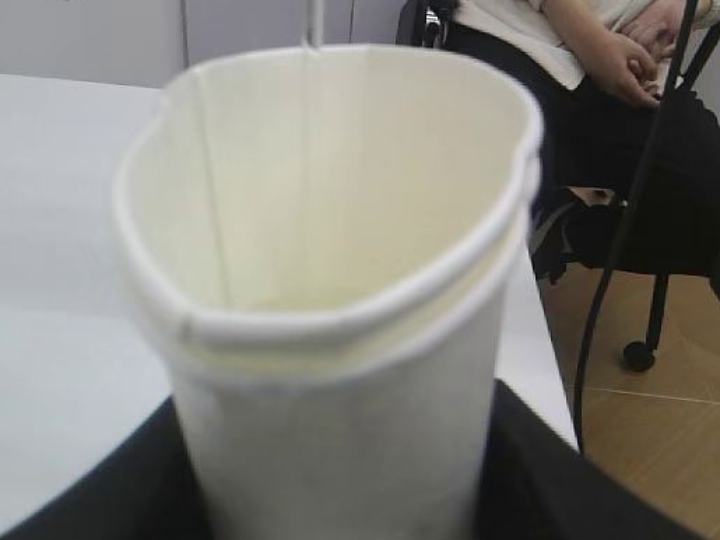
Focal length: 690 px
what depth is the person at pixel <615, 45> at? Depth: 107.7 centimeters.
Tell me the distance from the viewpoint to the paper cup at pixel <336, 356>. About 7.3 centimeters.
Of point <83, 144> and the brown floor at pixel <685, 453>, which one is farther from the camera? It would be the brown floor at pixel <685, 453>.
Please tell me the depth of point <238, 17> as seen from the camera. 149.4 centimeters or so.
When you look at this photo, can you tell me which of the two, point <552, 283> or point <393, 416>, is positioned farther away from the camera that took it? Point <552, 283> sits farther back.
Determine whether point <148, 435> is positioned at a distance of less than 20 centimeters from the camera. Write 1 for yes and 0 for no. 1
